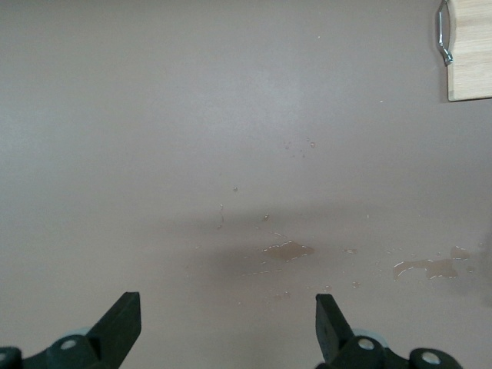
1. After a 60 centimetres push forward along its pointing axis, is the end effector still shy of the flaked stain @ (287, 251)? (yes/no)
no
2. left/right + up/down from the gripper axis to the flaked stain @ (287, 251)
8.2 centimetres right / 8.9 centimetres down
